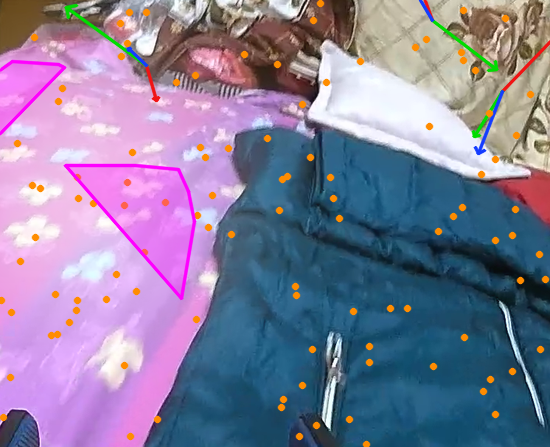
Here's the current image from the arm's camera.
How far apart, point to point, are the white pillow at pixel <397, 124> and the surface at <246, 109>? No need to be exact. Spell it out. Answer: Twenty-seven centimetres
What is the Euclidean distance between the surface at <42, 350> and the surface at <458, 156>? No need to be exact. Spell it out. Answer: Seventy-six centimetres
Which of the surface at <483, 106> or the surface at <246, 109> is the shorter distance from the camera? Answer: The surface at <246, 109>
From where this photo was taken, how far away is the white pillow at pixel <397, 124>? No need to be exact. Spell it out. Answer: Seventy-eight centimetres
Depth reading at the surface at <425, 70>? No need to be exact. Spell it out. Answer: One hundred eight centimetres
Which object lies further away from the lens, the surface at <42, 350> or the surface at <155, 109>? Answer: The surface at <155, 109>
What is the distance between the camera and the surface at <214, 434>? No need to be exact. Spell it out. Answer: Eighteen centimetres
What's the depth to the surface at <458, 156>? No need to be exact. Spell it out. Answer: Seventy-nine centimetres
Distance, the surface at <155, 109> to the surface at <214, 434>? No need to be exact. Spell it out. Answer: Fifty-five centimetres
